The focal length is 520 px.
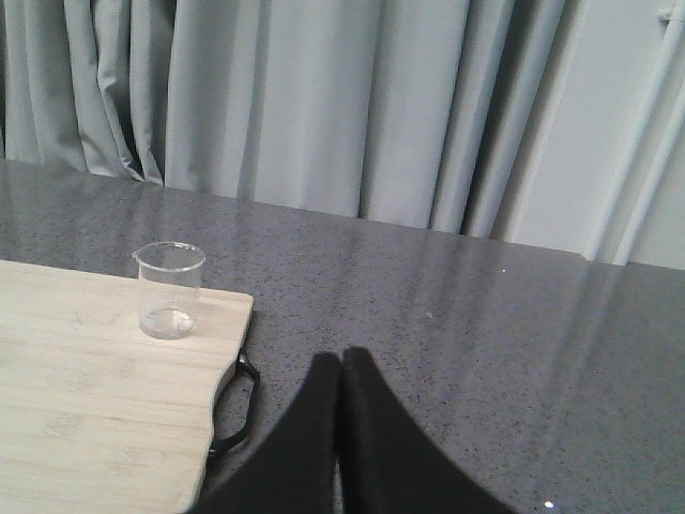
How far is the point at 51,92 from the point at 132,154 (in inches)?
5.10

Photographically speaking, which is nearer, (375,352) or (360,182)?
(375,352)

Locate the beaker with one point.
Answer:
[169, 291]

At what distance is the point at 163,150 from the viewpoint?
2.535ft

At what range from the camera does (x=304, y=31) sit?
28.69 inches

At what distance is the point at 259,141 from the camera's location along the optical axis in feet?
2.609

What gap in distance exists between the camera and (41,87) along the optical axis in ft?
2.379

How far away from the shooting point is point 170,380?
0.358m

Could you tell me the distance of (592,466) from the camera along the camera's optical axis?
375 mm

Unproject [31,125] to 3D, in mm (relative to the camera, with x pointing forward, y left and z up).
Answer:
(760, 452, 172)

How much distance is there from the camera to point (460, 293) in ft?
1.987

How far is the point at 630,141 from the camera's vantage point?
0.736 meters

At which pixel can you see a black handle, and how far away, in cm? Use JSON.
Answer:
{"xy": [237, 402], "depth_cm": 37.5}

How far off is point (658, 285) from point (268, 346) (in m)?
0.576

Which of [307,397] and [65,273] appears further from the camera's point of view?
[65,273]

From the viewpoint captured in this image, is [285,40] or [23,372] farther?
[285,40]

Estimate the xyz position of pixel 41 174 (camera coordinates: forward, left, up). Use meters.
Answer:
(0.744, 0.430, 0.101)

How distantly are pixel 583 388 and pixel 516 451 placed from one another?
12.7cm

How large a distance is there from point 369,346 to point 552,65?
50.5 cm
